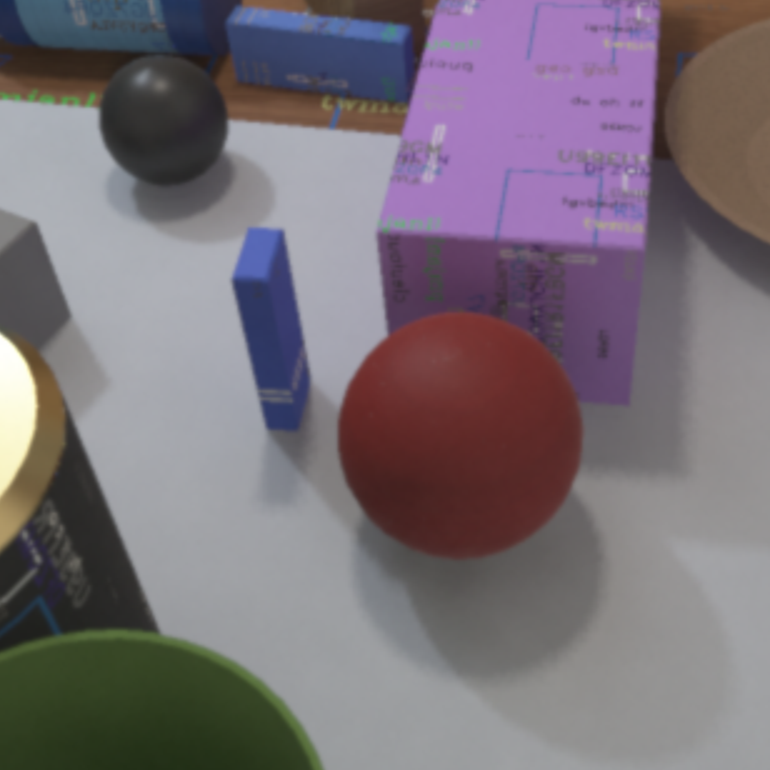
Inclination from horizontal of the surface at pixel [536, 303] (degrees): 90
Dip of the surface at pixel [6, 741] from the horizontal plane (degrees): 89
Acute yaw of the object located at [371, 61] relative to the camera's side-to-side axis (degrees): 17
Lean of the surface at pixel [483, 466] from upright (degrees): 37
